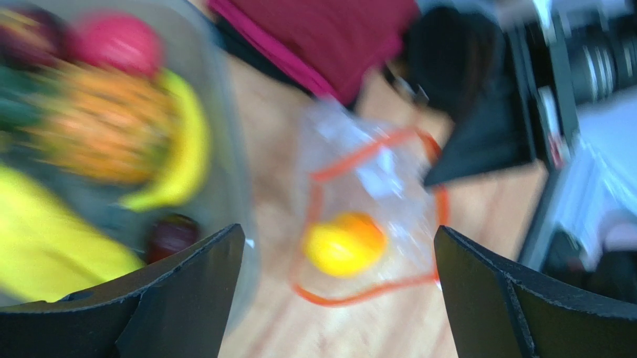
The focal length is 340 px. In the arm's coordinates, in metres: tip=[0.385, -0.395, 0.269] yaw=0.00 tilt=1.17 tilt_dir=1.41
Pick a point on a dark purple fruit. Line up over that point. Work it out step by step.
Dark purple fruit: at (176, 232)
Going straight down, the gripper lands at: (258, 265)
Error right in the picture ≈ -0.086 m
Error up in the picture ≈ 0.027 m
Picture right, in the arm's axes = (cos(yaw), sin(yaw)) = (cos(0.00), sin(0.00)) = (1.000, 0.000)
Picture up, in the arm's axes = (-sin(yaw), cos(yaw)) = (0.000, 1.000)
Move = error right × picture right + error up × picture up = -0.086 × (1.000, 0.000) + 0.027 × (0.000, 1.000) = (-0.086, 0.027) m
Goal = tip + move = (0.385, -0.395) + (-0.086, 0.027) = (0.299, -0.368) m
Length of the move = √((-0.086)² + 0.027²) = 0.090 m
Lined up to begin with (within 0.02 m)? 0.090 ≥ 0.02, so no
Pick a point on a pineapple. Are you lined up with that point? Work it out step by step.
Pineapple: at (103, 134)
Going straight down, the gripper lands at: (258, 265)
Error right in the picture ≈ -0.143 m
Error up in the picture ≈ 0.094 m
Picture right, in the arm's axes = (cos(yaw), sin(yaw)) = (cos(0.00), sin(0.00)) = (1.000, 0.000)
Picture up, in the arm's axes = (-sin(yaw), cos(yaw)) = (0.000, 1.000)
Move = error right × picture right + error up × picture up = -0.143 × (1.000, 0.000) + 0.094 × (0.000, 1.000) = (-0.143, 0.094) m
Goal = tip + move = (0.385, -0.395) + (-0.143, 0.094) = (0.242, -0.301) m
Length of the move = √((-0.143)² + 0.094²) = 0.171 m
Lined up (within 0.02 m)? 0.171 ≥ 0.02, so no
